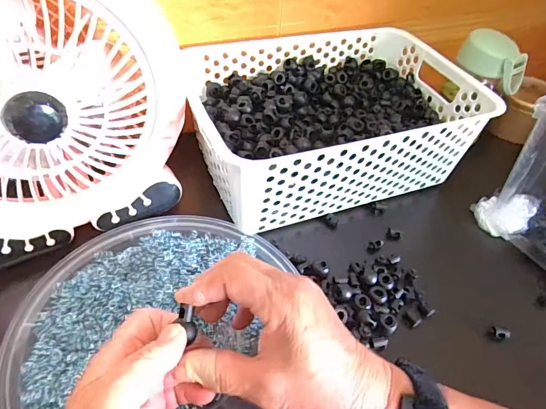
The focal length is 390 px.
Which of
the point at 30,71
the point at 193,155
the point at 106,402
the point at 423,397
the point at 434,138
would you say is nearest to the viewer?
the point at 106,402

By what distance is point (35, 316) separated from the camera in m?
0.314

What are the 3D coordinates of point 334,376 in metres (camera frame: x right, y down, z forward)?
(0.034, 0.095, 0.214)

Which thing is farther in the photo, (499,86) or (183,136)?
(499,86)

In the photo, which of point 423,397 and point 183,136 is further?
point 183,136

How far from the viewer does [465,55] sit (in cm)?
47.3

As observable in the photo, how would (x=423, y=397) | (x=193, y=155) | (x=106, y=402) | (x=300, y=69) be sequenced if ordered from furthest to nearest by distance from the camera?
1. (x=300, y=69)
2. (x=193, y=155)
3. (x=423, y=397)
4. (x=106, y=402)

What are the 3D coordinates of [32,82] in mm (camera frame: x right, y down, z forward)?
(-190, -96, 308)

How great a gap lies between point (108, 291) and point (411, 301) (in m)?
0.271

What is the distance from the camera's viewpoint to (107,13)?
0.943 feet

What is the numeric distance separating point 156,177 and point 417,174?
11.16 inches

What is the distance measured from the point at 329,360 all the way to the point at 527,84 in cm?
57.3

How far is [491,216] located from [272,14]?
343mm

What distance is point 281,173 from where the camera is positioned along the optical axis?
13.18 inches

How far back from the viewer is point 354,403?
0.709 feet

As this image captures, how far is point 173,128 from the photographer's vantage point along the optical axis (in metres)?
0.370

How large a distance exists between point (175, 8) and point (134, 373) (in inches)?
14.48

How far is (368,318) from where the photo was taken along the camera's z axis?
13.20 inches

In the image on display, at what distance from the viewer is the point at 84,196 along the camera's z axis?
363 millimetres

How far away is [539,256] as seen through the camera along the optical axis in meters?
0.400

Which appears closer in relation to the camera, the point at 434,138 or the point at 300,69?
the point at 434,138

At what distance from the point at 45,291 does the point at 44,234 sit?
5.4 cm

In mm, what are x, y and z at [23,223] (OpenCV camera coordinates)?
(-218, 17, 340)
